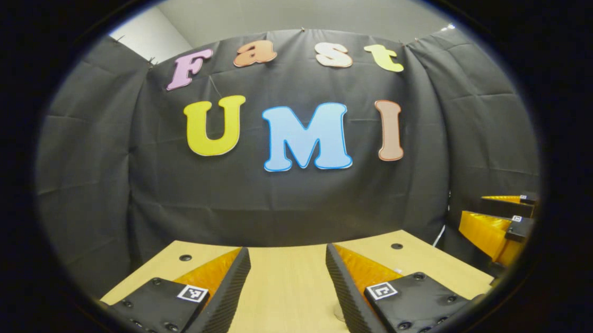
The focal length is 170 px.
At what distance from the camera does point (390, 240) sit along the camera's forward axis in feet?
1.803

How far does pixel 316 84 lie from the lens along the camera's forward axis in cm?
54.8

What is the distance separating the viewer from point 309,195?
566mm

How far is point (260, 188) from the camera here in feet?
1.841

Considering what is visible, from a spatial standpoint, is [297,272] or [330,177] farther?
[330,177]

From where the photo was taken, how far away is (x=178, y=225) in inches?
21.66

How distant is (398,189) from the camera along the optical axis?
575 millimetres

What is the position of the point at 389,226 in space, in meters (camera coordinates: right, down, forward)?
(0.391, 0.276, 0.590)

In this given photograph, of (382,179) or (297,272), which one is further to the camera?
(382,179)

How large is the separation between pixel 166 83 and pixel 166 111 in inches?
7.26

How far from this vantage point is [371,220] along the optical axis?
58.3 centimetres

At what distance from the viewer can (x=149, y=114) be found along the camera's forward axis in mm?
515

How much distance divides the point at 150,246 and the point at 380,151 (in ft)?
3.686

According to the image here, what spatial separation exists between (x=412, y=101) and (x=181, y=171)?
3.291ft

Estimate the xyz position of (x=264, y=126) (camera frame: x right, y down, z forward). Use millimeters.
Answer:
(-105, -155, 555)

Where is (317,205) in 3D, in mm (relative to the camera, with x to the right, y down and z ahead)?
(74, 153, 570)

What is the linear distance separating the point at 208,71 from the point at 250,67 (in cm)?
18.9

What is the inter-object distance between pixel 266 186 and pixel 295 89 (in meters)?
0.402

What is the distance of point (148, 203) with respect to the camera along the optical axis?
531 millimetres

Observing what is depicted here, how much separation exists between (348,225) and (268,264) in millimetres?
333
